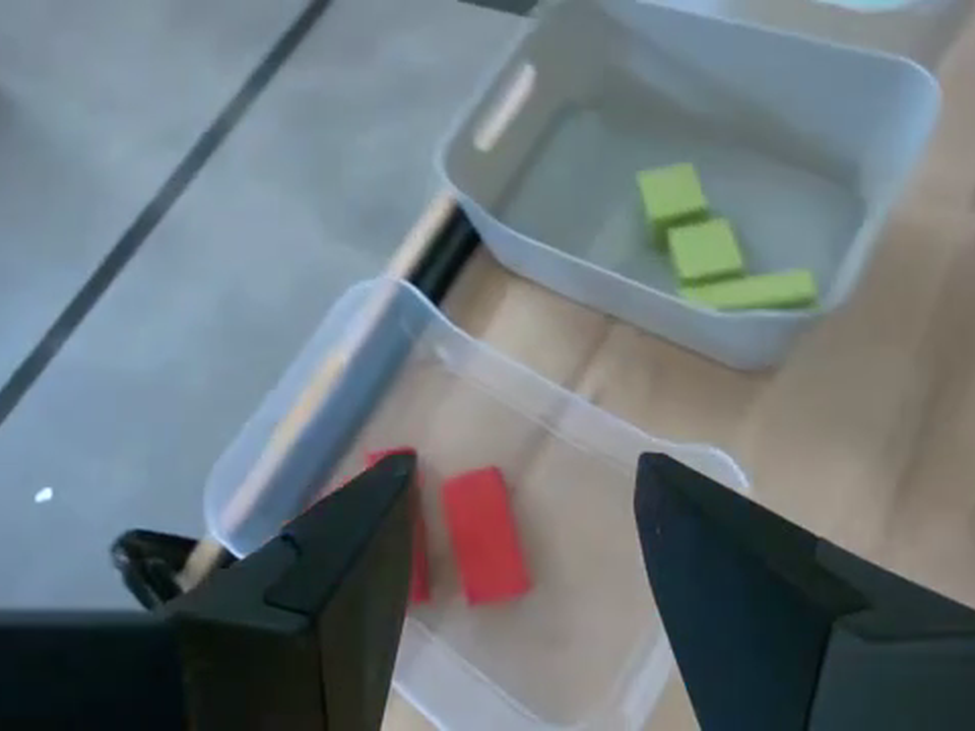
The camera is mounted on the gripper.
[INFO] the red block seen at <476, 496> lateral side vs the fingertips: Left.
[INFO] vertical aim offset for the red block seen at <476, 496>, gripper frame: Down by 0.111 m.
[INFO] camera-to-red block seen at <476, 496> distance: 0.320 m.
